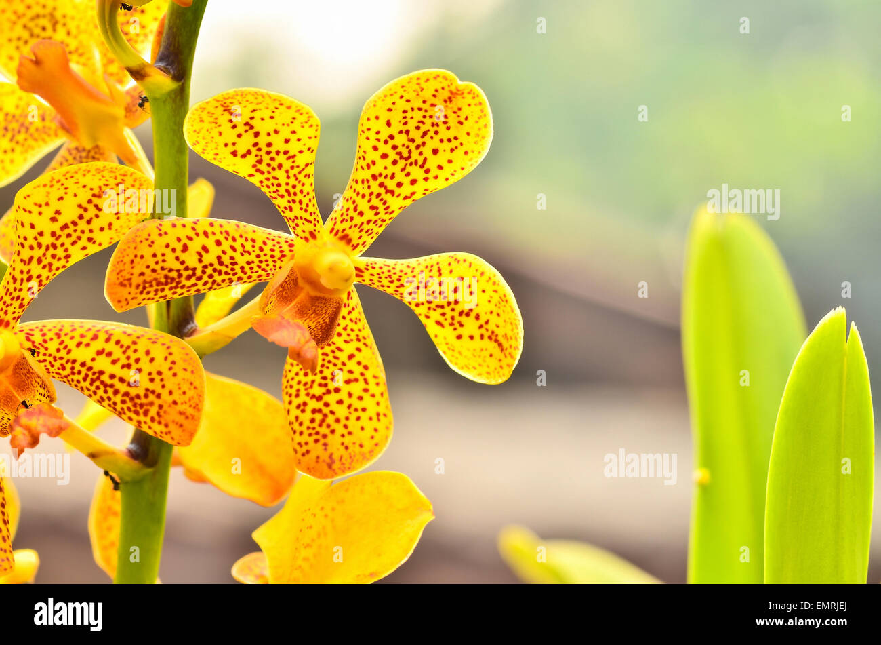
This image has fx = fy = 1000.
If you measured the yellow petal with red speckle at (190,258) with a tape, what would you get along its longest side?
I'd put the yellow petal with red speckle at (190,258) at 0.9 in.

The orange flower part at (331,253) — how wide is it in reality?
2.0 in or so.

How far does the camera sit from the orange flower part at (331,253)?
Roughly 5.0 in from the viewpoint.

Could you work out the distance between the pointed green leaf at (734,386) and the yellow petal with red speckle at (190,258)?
Somewhere around 4.2 in.

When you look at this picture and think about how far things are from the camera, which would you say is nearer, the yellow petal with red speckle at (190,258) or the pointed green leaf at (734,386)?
The yellow petal with red speckle is closer to the camera.

